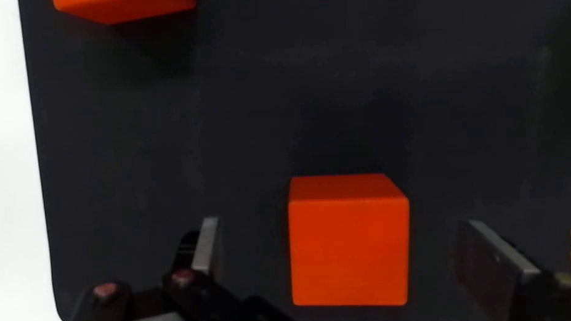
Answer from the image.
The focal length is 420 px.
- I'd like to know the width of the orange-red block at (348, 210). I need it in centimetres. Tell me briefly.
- The orange-red block at (348, 210) has a width of 5.0 cm.
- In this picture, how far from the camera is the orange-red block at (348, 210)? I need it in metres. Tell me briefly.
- The orange-red block at (348, 210) appears at a camera distance of 0.176 m.
